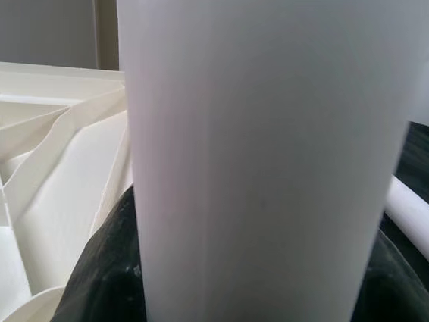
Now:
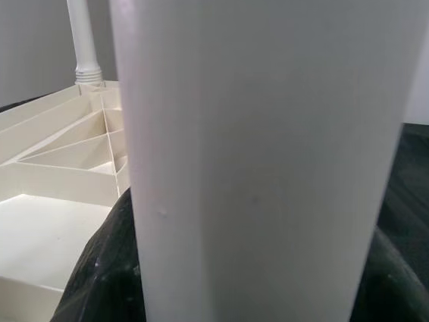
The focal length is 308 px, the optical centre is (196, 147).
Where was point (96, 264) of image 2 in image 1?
on the gripper
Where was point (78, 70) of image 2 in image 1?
out of view
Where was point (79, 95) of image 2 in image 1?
out of view
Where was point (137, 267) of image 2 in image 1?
on the gripper
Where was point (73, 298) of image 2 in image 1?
on the gripper
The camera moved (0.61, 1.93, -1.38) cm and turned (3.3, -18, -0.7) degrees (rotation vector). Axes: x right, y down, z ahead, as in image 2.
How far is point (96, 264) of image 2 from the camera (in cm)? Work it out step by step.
Match in image 1: it moves with the camera, so can't triangulate
Estimated depth ~ 6.0 cm
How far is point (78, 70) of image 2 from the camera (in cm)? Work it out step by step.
Match in image 1: out of view, so can't triangulate
Estimated depth ~ 49.9 cm
